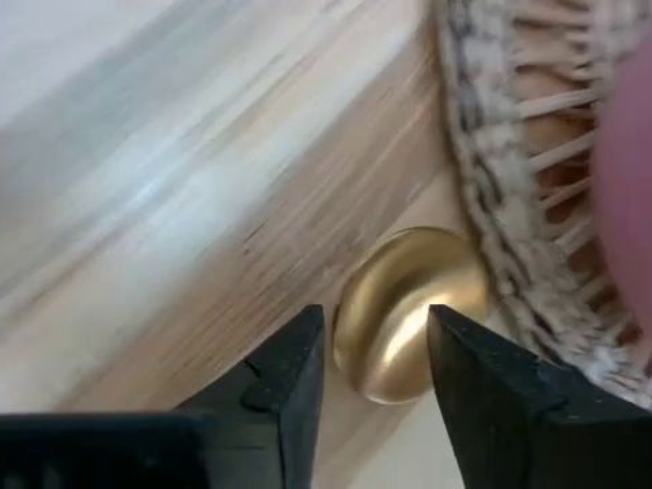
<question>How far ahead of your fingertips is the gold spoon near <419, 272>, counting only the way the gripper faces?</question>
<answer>2.3 centimeters ahead.</answer>
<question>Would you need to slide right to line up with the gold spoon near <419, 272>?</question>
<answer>yes</answer>
